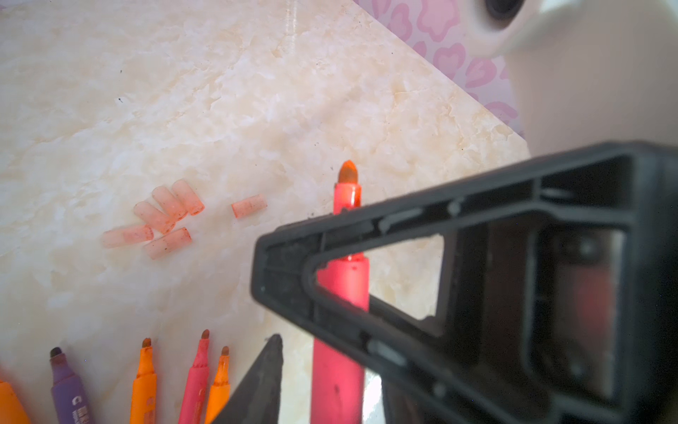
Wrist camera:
distance from camera to pixel (88, 377)? Answer: 18.6 cm
distance from camera to pixel (236, 353)? Answer: 21.2 cm
distance from camera to the counter @ (184, 92)? Answer: 31.6 cm
